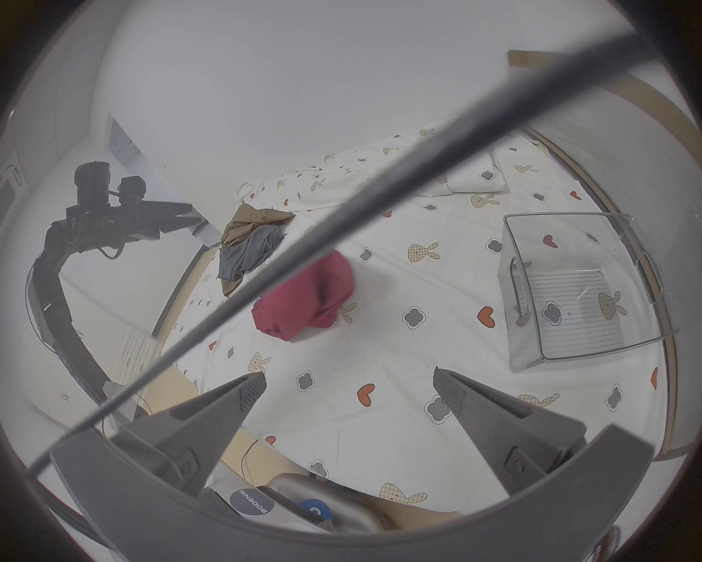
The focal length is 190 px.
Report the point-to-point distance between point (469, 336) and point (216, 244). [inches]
137.9
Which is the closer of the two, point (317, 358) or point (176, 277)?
point (317, 358)
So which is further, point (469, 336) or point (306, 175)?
point (306, 175)
